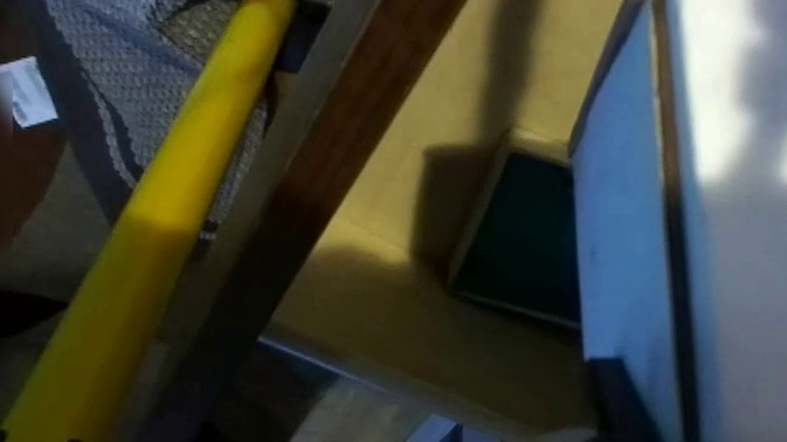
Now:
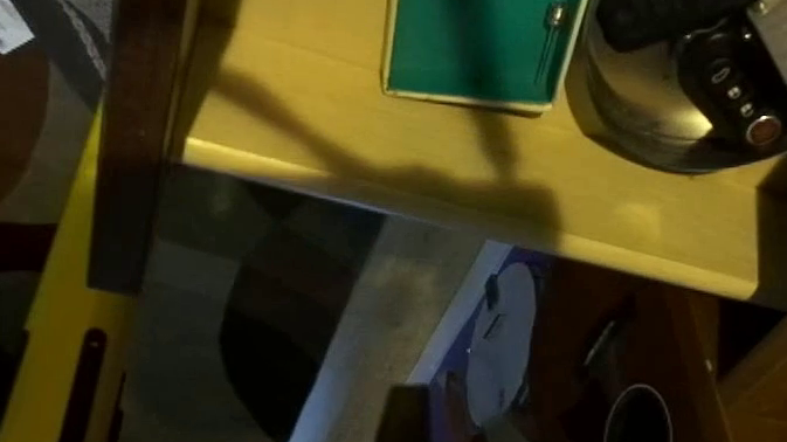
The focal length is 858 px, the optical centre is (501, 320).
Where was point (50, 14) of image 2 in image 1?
[79, 99]
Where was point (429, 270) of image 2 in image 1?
[393, 405]
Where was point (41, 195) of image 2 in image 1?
[19, 265]
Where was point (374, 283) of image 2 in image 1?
[335, 408]
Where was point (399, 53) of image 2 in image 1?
[473, 256]
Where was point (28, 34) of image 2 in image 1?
[52, 113]
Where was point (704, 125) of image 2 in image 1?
hidden
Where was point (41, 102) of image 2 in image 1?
[46, 178]
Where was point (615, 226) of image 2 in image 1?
out of view
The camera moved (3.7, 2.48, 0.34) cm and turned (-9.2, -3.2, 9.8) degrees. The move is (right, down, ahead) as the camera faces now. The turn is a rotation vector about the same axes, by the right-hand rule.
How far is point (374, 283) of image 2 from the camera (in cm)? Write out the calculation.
Same point in image 1: (335, 408)
Lens distortion: small
Corrected for the turn = (335, 408) rotated by (9.2, 3.2, -9.8) degrees = (390, 293)
Disparity in x = 390 − 374 = 16 px
Pixels from centre = 390 − 501 = -111 px
Depth = (focal length × move right − pixels from centre × move ahead) ÷ disparity = (858 × 3.7 − (-111) × 0.34) ÷ 16 = (3174.6 − (-37.74)) ÷ 16 = 3212.34 ÷ 16 = 200.8 cm
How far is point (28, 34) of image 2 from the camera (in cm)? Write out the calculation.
Same point in image 1: (52, 113)
Lens distortion: small
Corrected for the turn = (52, 113) rotated by (9.2, 3.2, -9.8) degrees = (52, 48)
Disparity in x = 52 − 28 = 24 px
Pixels from centre = 52 − 501 = -449 px
Depth = (focal length × move right − pixels from centre × move ahead) ÷ disparity = (858 × 3.7 − (-449) × 0.34) ÷ 24 = (3174.6 − (-152.66)) ÷ 24 = 3327.26 ÷ 24 = 138.6 cm
